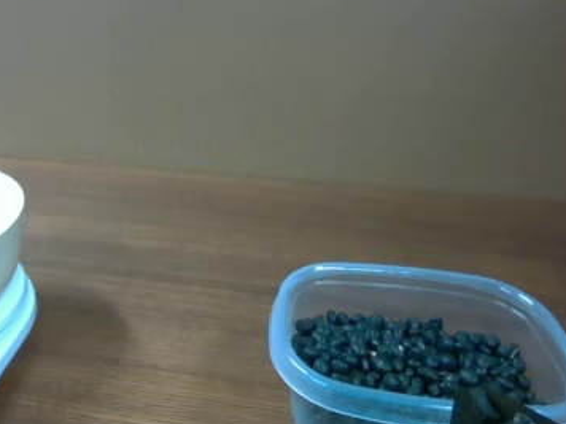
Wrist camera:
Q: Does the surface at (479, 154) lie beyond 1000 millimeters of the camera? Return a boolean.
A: false
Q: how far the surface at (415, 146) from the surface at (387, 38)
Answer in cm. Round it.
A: 12 centimeters
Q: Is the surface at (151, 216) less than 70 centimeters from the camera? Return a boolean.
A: true
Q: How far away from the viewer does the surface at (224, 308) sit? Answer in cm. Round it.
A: 40 centimeters
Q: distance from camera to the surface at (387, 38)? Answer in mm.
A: 540 millimeters
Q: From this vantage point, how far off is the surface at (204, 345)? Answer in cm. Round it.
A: 37 centimeters
